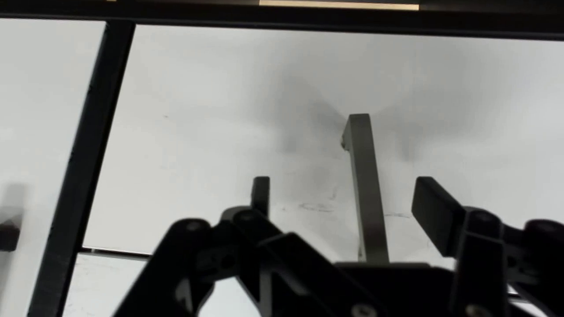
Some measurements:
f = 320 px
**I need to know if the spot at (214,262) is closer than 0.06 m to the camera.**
No.

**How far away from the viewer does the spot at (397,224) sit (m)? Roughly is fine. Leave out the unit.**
0.19

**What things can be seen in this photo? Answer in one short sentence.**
A black robotic gripper, a grey bar handle, and white panels with black framing are in view.

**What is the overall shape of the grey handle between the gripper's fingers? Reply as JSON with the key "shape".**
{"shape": "long straight bar"}

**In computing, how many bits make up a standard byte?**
Eight bits

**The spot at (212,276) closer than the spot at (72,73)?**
Yes.

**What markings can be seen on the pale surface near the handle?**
Faint dark scuff marks

